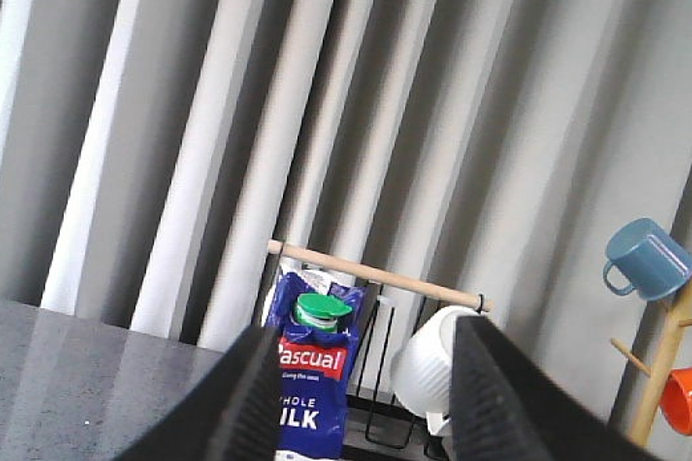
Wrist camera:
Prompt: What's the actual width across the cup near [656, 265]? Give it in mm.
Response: Approximately 94 mm

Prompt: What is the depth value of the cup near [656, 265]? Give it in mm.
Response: Approximately 746 mm

